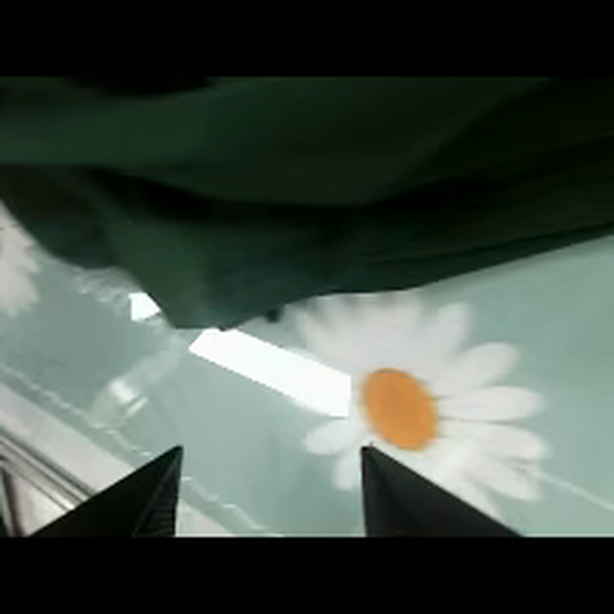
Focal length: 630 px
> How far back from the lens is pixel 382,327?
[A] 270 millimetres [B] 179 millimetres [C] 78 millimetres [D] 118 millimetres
A
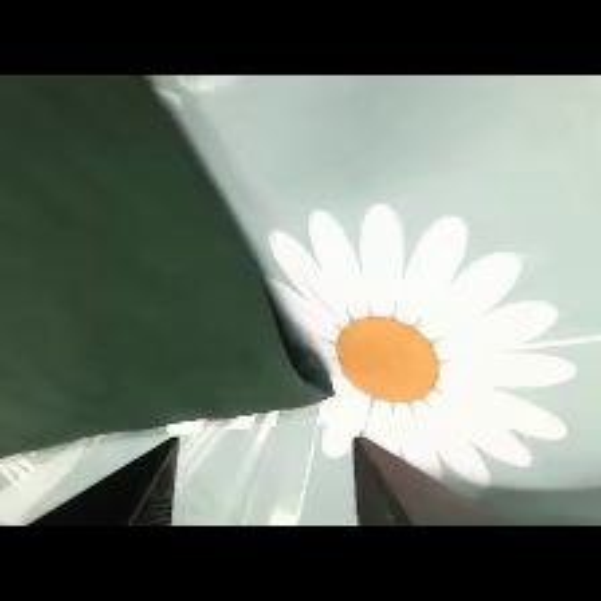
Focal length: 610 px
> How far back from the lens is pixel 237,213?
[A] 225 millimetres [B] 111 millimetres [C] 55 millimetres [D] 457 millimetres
A
